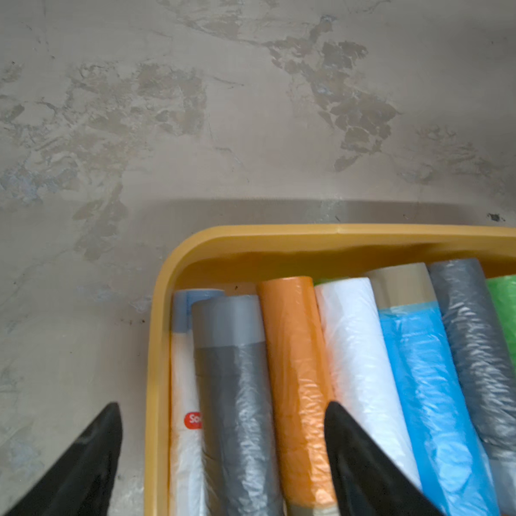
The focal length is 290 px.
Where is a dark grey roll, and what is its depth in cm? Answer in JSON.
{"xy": [236, 402], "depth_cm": 17.2}
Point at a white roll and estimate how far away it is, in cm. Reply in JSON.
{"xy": [182, 380], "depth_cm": 20.3}
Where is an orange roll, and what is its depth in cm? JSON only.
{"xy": [294, 380], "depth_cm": 17.9}
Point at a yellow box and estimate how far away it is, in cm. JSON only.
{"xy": [339, 232], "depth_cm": 21.2}
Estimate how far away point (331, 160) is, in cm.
31.4
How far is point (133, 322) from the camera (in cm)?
25.0
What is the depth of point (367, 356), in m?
0.188
